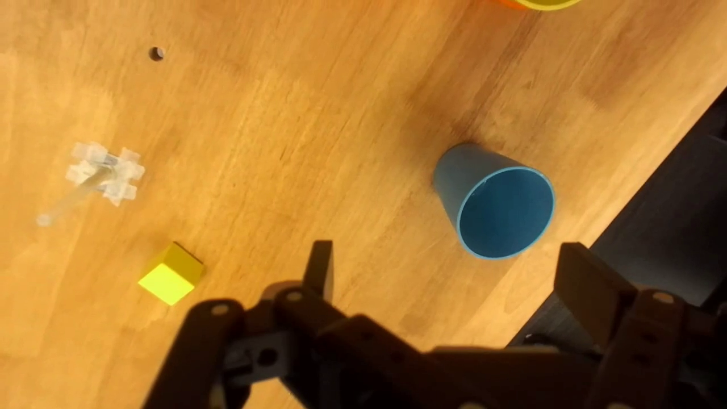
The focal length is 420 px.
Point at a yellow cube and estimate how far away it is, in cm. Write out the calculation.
Location: (172, 276)
Edge pixels: (154, 261), (191, 290)
Apparent size = √((191 − 154)² + (290 − 261)²) = 47 px
Real size ≈ 3.8 cm
Depth = focal length × real size ÷ apparent size = 420 × 3.8 ÷ 47 = 34.0 cm
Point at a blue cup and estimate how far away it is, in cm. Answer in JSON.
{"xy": [496, 193], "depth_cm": 36.9}
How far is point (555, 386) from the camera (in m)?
0.085
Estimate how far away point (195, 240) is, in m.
0.359
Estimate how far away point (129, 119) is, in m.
0.304
